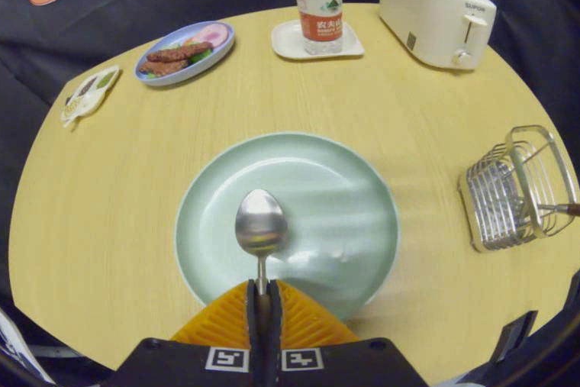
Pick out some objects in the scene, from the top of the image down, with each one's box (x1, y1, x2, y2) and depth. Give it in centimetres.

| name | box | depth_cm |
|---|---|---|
| white square plate | [272, 20, 365, 60] | 35.7 |
| blue oval plate | [134, 21, 234, 86] | 41.8 |
| light green plate | [176, 133, 400, 319] | 20.2 |

